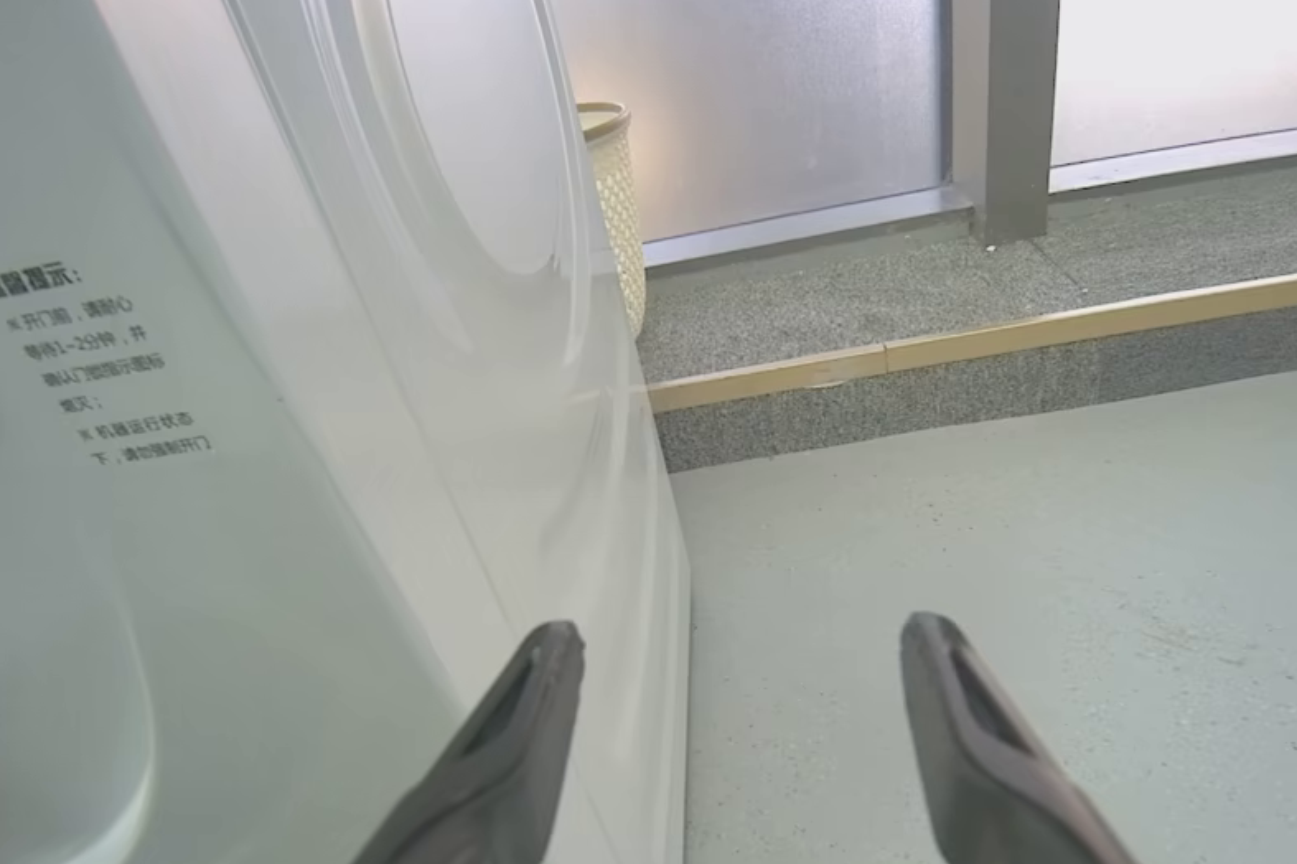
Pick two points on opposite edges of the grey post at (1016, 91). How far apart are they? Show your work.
Physical size ≈ 12.6 cm
Edges: (950, 91), (1053, 91)
Size in the image = 1053 − 950 = 103 px
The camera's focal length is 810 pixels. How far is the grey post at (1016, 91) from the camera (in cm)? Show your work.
Depth = focal length × physical size / size in the image = 810 × 12.6 / 103 = 99.1 cm
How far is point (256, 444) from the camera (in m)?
0.192
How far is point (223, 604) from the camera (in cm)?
22.1
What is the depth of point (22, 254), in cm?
16.4
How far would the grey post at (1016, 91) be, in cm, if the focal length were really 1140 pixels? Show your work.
Depth = focal length × physical size / size in the image = 1140 × 12.6 / 103 = 139.5 cm
